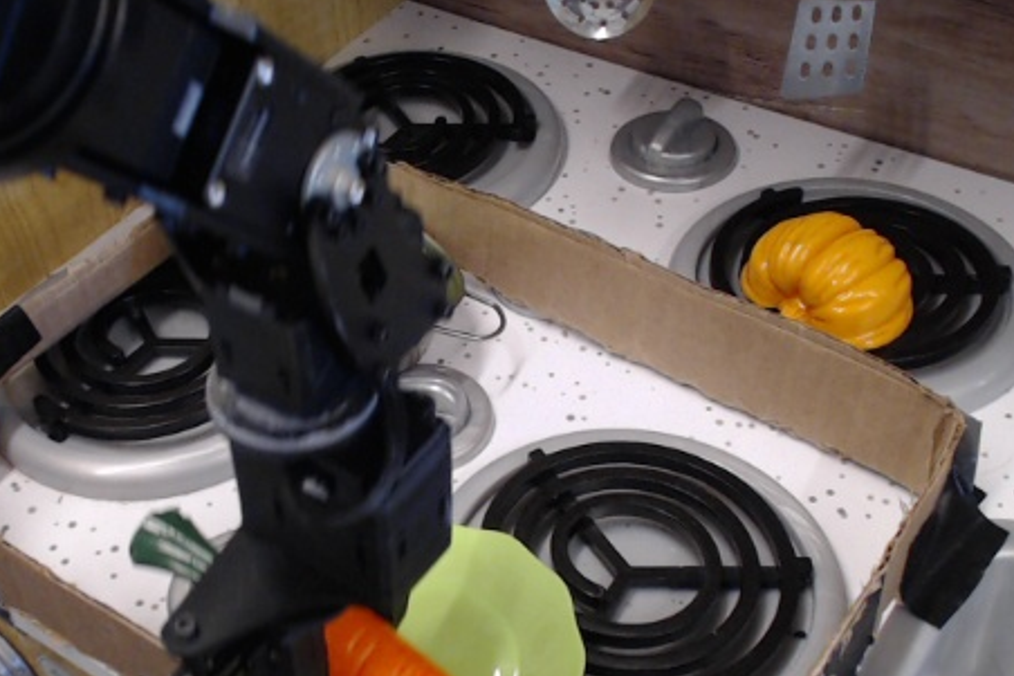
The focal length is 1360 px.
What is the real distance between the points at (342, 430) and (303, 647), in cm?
7.0
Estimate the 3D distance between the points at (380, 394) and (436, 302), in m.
0.024
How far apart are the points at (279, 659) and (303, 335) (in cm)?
9.6
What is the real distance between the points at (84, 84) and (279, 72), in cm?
4.6
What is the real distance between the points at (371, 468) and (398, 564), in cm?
3.1
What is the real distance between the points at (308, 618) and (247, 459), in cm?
5.0
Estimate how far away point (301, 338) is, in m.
0.279
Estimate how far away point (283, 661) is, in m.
0.337
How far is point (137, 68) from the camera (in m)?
0.186
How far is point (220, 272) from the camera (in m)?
0.285
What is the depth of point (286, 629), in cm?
33.6
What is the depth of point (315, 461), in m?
0.298
